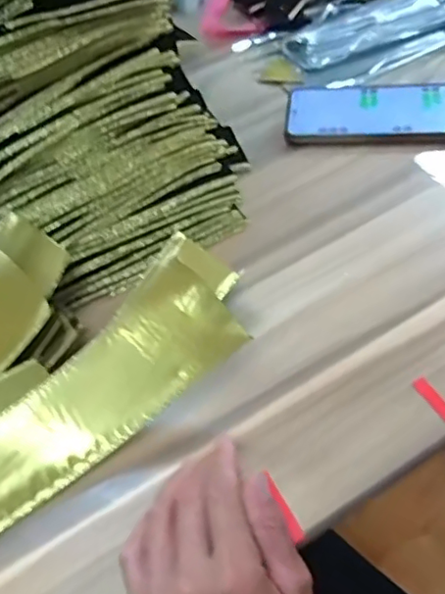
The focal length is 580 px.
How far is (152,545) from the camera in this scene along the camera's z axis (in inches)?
11.84

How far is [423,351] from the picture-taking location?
1.307 ft

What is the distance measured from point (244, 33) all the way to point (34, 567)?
59.2cm

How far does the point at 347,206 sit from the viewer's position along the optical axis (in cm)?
49.2

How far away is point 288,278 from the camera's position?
0.448 metres

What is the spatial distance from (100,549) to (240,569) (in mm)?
109

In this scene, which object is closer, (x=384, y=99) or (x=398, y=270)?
(x=398, y=270)

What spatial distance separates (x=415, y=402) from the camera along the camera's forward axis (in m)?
0.376

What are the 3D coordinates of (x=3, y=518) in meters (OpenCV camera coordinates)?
(-0.131, 0.132, 0.351)

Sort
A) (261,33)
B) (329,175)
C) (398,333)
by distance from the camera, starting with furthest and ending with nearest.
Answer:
(261,33) > (329,175) > (398,333)

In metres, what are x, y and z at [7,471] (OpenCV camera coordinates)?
(-0.132, 0.107, 0.361)

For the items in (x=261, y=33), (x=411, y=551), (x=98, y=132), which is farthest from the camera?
(x=411, y=551)

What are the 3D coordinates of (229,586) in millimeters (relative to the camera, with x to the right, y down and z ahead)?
(4, 136, 272)

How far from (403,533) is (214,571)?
912 mm

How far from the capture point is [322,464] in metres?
0.357

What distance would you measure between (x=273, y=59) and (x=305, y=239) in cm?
26.7

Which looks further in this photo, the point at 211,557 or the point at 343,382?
the point at 343,382

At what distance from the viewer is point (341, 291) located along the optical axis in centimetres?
43.7

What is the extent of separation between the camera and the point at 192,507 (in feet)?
0.983

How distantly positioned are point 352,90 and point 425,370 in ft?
0.990

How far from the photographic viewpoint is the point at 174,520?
0.990 ft

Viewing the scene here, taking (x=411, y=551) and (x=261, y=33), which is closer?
(x=261, y=33)

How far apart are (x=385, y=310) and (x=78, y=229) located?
9.25 inches
